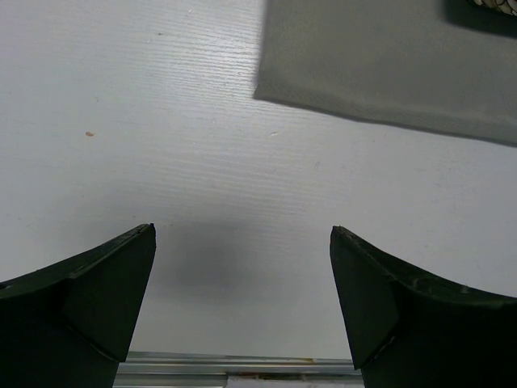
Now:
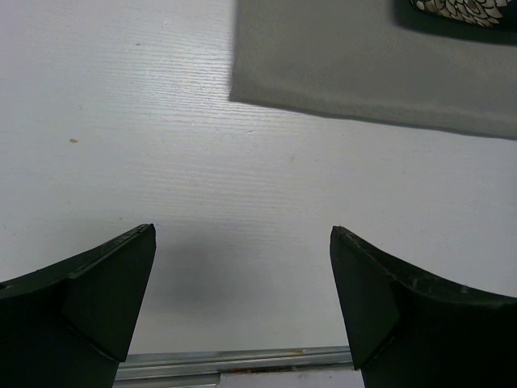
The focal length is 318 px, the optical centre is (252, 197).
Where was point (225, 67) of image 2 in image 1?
[252, 62]
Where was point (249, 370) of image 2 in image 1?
[256, 375]
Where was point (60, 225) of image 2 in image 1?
[74, 219]
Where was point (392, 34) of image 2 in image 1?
[439, 31]
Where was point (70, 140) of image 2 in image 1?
[86, 133]
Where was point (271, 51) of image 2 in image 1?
[302, 46]
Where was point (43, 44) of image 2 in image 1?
[61, 30]
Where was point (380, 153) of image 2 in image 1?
[413, 163]
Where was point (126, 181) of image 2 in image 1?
[142, 178]
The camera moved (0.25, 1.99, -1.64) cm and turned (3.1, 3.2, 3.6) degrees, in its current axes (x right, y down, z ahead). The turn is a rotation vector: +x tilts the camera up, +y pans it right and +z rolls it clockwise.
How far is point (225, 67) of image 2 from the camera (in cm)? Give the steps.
Match in image 1: (252, 62)
Lens distortion: small
Corrected for the turn = (252, 62) rotated by (-3.1, -3.2, -3.6) degrees = (227, 82)
Disparity in y = 82 - 67 = 15 px
Pixels from centre = 82 - 197 = -115 px
Depth = (focal length × move down - pixels from centre × move ahead) / disparity = (318 × 1.99 - (-115) × (-1.64)) / 15 = (632.82 - 188.6) / 15 = 444.22 / 15 = 29.6 cm
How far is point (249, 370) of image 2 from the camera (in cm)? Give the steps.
Match in image 1: (256, 375)
Lens distortion: small
Corrected for the turn = (256, 375) rotated by (-3.1, -3.2, -3.6) degrees = (250, 398)
Disparity in y = 398 - 370 = 28 px
Pixels from centre = 398 - 197 = 201 px
Depth = (focal length × move down - pixels from centre × move ahead) / disparity = (318 × 1.99 - 201 × (-1.64)) / 28 = (632.82 - (-329.64)) / 28 = 962.46 / 28 = 34.4 cm
